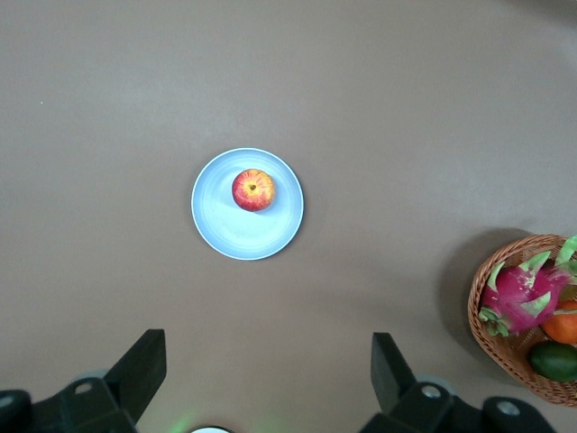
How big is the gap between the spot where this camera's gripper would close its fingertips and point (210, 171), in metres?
0.497

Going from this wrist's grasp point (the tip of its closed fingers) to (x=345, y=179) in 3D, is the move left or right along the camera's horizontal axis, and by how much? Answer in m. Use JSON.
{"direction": "right", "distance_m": 0.109}

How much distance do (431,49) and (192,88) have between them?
425 mm

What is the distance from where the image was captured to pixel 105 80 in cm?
61.7

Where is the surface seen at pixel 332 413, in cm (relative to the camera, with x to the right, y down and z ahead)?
(8.0, 37.9, 68.1)

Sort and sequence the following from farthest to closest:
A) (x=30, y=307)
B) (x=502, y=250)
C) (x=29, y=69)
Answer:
1. (x=30, y=307)
2. (x=29, y=69)
3. (x=502, y=250)

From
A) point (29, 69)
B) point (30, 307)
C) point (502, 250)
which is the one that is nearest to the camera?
point (502, 250)

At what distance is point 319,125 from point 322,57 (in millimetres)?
118

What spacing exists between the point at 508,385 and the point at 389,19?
0.715 m

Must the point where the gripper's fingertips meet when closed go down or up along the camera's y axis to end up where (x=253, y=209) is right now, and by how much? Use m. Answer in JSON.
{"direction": "up", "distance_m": 0.080}

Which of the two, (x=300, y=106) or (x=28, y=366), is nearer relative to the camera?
(x=300, y=106)

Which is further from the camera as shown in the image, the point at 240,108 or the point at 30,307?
the point at 30,307

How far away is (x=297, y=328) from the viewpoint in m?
0.663

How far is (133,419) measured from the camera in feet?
0.393

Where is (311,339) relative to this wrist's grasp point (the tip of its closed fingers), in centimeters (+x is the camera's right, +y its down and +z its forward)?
(4.9, 16.5, 50.1)

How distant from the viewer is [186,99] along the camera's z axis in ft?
2.031

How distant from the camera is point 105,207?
2.108ft

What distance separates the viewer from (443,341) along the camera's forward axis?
2.171 ft

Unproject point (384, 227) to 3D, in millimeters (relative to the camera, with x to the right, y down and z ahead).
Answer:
(171, 14, 640)

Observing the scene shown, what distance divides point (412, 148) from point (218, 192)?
0.357m

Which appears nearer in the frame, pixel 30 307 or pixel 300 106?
pixel 300 106

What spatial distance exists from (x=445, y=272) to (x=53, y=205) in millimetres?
740

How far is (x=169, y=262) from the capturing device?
0.652 meters

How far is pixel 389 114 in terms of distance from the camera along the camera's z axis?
2.026 ft

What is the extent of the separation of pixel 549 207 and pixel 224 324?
0.639 metres

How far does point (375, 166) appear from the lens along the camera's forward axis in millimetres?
628

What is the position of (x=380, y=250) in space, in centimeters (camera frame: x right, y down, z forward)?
(16.5, 5.5, 64.5)
